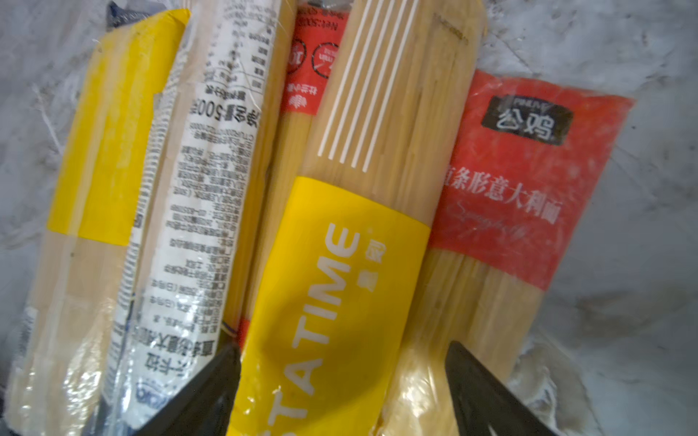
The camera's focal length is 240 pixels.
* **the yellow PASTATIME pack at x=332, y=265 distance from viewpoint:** 0.111 m
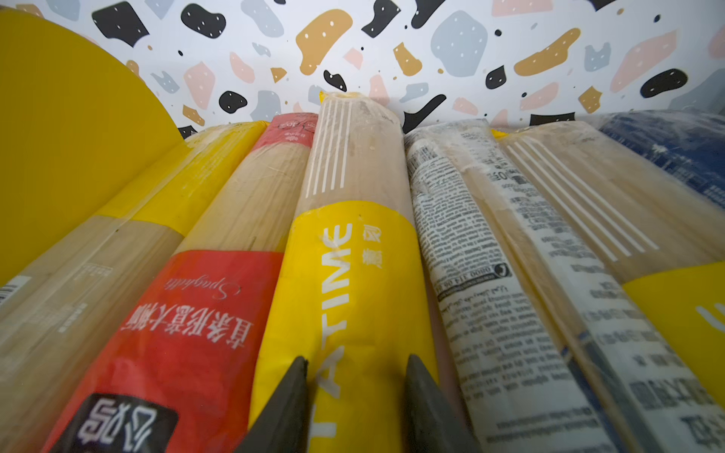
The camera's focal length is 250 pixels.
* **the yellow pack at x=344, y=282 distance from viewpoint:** 0.097 m
